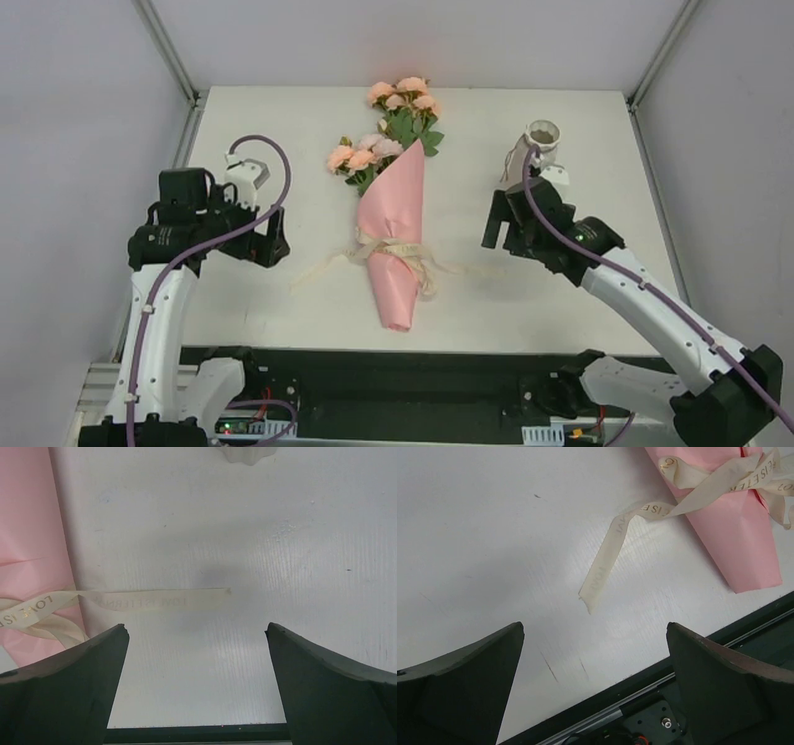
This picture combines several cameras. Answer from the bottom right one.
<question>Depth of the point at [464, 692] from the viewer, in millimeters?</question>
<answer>84 millimeters</answer>
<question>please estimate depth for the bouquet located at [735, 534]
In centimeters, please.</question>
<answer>28.6 centimeters</answer>
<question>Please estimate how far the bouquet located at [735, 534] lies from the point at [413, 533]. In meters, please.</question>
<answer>0.375 meters</answer>
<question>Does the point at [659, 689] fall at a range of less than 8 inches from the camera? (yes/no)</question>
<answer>no</answer>
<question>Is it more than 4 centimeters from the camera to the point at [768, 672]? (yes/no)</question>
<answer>yes</answer>
